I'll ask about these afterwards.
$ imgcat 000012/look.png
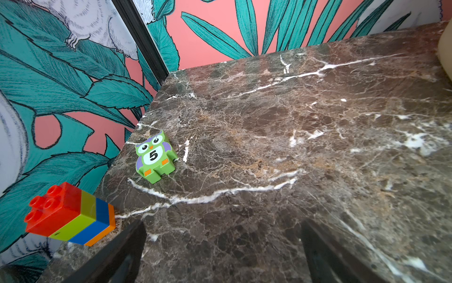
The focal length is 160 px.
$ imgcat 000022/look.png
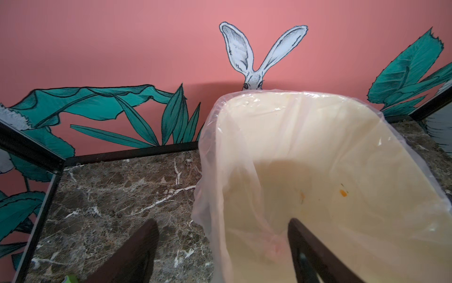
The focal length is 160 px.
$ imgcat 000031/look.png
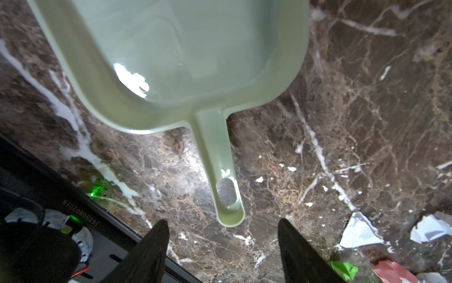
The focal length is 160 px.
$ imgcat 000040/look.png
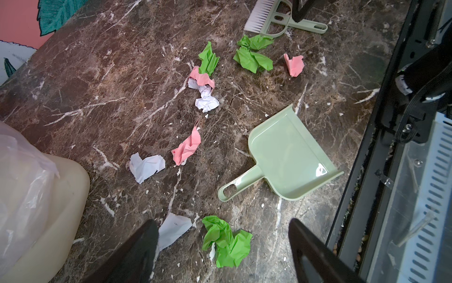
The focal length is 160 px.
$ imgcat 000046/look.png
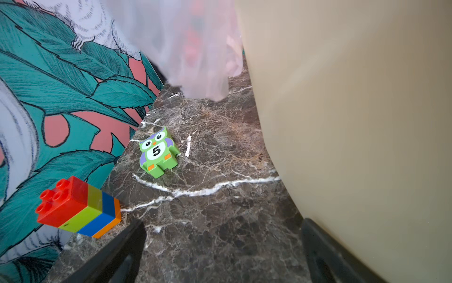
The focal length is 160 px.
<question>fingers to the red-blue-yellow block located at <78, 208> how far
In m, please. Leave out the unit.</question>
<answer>0.160</answer>
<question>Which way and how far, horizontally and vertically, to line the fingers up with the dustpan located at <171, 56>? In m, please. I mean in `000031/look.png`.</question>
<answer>0.029 left, then 0.085 up</answer>
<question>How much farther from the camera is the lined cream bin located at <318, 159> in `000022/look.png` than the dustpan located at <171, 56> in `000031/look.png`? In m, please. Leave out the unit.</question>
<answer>0.187</answer>
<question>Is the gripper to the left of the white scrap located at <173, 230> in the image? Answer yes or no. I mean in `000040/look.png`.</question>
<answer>No</answer>
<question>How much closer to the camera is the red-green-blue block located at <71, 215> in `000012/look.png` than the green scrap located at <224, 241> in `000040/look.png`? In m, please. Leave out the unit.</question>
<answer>0.058</answer>
